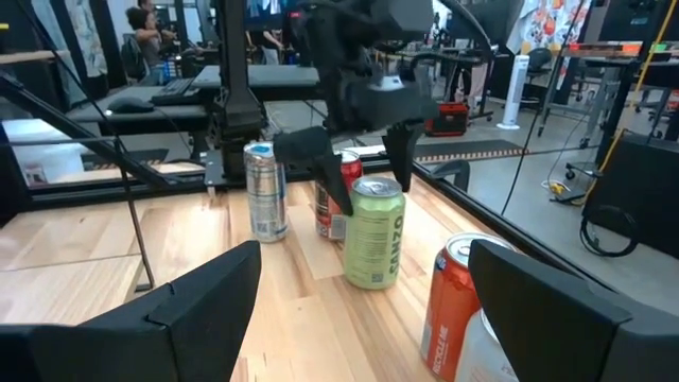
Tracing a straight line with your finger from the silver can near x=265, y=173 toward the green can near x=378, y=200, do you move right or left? right
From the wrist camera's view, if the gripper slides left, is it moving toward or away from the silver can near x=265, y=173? toward
